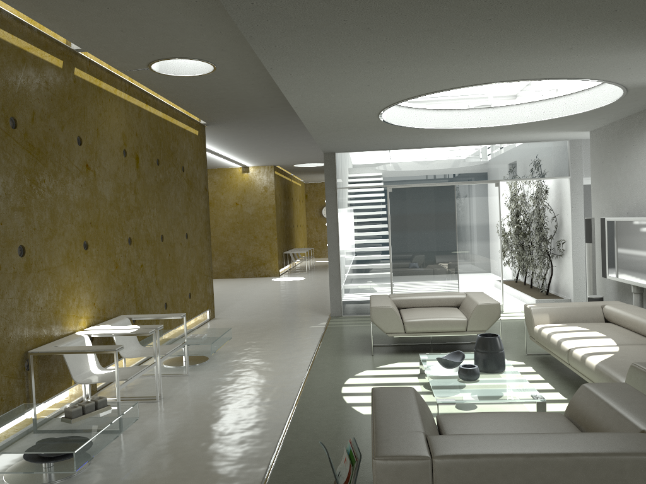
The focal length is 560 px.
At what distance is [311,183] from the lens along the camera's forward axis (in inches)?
958

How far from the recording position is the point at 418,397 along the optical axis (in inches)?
126

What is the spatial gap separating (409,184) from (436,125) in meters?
2.02

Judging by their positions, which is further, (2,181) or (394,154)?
(394,154)

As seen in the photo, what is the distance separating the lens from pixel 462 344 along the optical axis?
22.5ft

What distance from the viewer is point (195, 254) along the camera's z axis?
877cm

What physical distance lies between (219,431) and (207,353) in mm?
1927

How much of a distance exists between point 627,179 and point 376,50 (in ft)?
15.4

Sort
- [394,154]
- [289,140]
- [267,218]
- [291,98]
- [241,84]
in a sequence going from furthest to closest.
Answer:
[267,218], [289,140], [394,154], [241,84], [291,98]

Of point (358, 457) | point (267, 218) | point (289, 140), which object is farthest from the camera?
point (267, 218)

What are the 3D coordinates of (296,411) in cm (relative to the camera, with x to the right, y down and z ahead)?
(-22, 142, 468)

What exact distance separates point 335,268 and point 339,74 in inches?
207

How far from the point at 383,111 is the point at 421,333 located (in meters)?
2.53

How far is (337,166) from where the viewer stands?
9.16 metres

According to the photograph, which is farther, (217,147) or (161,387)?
(217,147)

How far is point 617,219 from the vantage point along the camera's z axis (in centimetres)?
671

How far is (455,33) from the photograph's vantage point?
3.45 m

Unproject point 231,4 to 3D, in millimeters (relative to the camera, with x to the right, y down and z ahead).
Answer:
(-462, -1208, 2838)

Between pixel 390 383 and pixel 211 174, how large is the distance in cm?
1239

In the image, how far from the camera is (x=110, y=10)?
437 centimetres

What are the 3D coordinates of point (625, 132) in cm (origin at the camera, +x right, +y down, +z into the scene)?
(374, -135, 692)

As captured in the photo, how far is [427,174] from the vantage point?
9053 mm

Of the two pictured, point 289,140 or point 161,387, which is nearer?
point 161,387
